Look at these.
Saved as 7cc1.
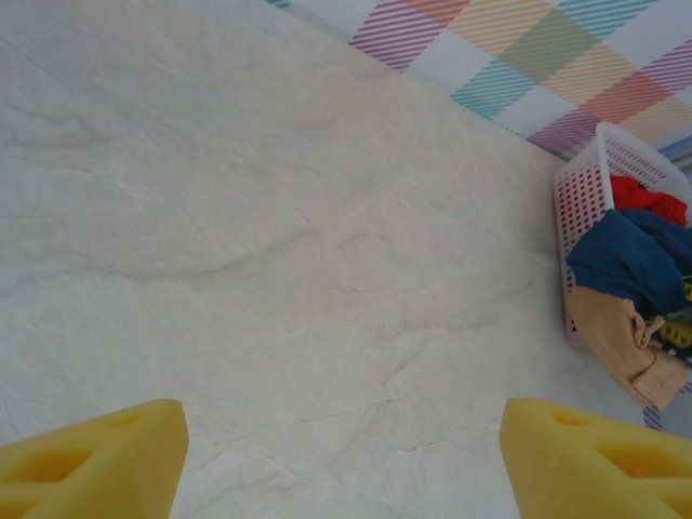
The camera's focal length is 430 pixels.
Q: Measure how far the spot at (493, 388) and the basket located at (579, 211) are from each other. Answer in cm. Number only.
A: 29.5
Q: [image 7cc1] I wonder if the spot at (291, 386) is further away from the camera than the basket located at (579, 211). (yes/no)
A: No.
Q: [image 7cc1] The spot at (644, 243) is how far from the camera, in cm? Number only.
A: 49.0
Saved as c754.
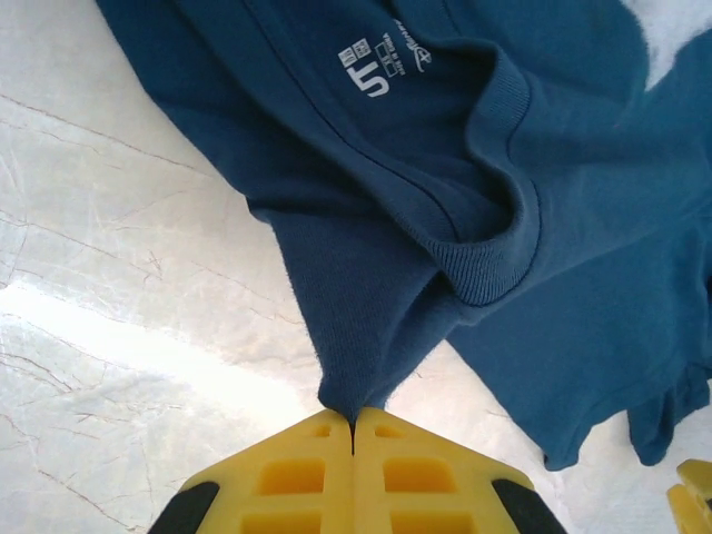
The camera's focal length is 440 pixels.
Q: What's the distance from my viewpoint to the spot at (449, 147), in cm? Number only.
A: 17.8
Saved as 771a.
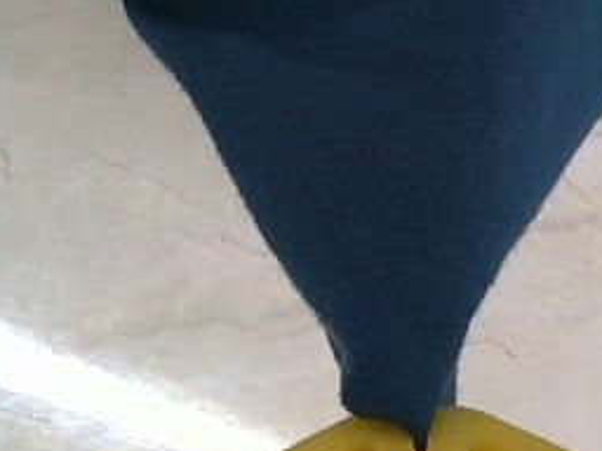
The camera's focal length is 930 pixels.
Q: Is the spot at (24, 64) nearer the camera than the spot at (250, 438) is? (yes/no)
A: Yes.
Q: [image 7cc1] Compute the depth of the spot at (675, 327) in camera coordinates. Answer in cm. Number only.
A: 47.7
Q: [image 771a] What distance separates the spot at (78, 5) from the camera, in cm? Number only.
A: 19.6
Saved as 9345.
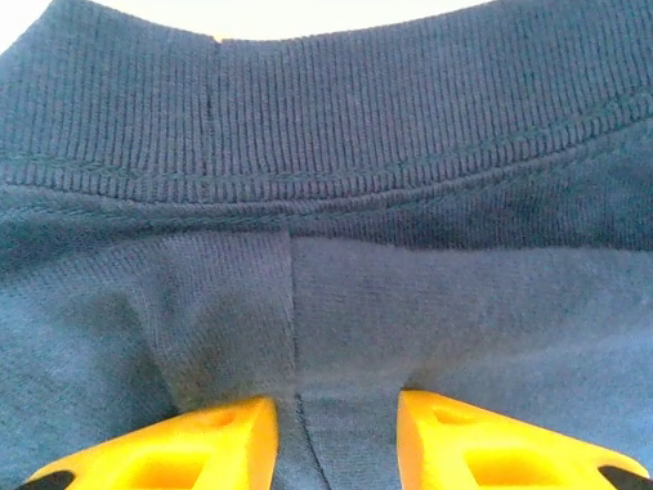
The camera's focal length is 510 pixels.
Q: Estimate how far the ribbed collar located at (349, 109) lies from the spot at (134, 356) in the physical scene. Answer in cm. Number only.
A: 5.5
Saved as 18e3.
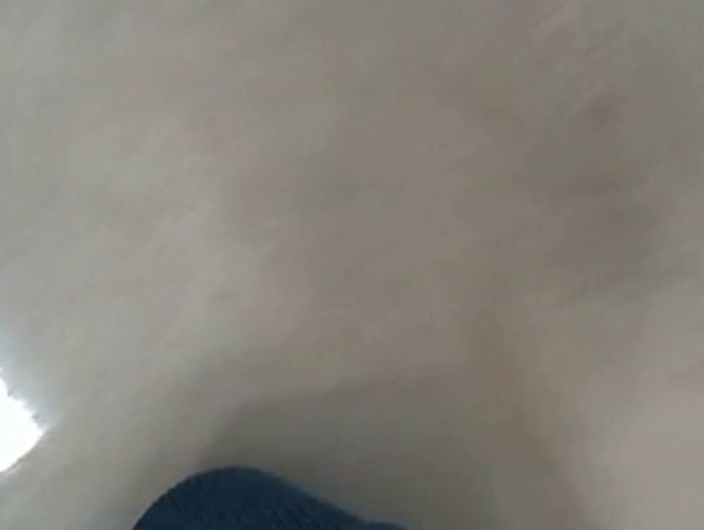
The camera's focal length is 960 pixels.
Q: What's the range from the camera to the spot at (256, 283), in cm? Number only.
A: 11.0
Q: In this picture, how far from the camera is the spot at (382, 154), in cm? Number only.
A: 10.5
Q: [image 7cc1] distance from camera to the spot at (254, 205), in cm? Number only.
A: 40.6
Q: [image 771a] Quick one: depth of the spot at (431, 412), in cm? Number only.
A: 9.2
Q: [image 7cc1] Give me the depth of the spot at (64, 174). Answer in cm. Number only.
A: 32.9
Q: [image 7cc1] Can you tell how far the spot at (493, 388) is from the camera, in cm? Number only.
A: 49.8
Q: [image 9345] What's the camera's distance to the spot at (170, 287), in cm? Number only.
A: 8.3
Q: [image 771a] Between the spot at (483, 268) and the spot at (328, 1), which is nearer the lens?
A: spot at (483, 268)
